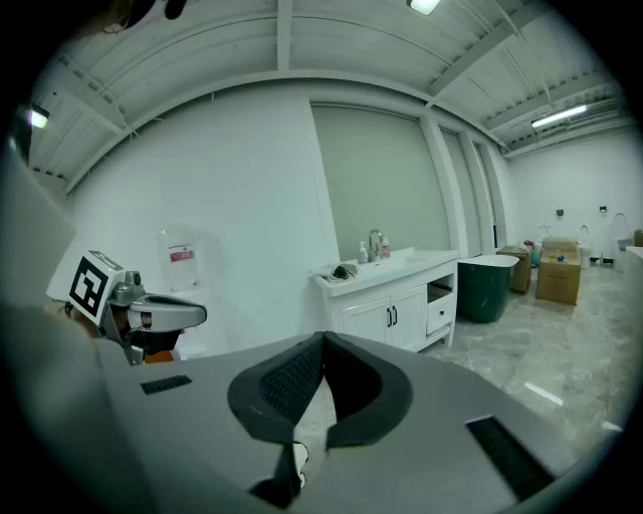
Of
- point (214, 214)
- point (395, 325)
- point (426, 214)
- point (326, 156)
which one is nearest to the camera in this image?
point (395, 325)

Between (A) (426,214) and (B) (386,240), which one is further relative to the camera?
(A) (426,214)

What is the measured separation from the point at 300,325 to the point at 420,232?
159.8 centimetres

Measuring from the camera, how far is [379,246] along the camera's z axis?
123.4 centimetres

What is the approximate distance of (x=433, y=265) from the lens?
2.715ft

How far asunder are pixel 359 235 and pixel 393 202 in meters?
0.551

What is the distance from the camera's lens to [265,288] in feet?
3.719

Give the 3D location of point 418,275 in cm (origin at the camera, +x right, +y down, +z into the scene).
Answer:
(57.1, 11.3, 81.4)

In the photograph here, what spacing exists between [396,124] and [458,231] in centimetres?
156.7

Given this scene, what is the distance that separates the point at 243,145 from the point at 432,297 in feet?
6.330

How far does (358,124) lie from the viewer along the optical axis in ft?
4.437

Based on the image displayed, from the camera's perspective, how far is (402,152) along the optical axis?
1.474 metres

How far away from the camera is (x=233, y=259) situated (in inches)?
42.45

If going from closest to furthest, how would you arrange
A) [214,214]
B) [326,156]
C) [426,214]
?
1. [214,214]
2. [326,156]
3. [426,214]

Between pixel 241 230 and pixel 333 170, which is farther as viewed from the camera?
pixel 333 170

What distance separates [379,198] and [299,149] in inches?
34.74

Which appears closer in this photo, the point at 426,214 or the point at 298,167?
the point at 298,167

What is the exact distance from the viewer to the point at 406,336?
2.759ft

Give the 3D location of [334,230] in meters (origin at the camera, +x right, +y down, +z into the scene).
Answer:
(0.091, -0.211, 1.196)

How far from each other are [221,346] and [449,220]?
283.2 cm

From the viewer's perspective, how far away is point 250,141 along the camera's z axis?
102.8 cm

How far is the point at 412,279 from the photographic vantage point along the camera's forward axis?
807 millimetres

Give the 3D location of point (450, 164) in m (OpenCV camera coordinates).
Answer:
(1.678, -1.218, 1.450)
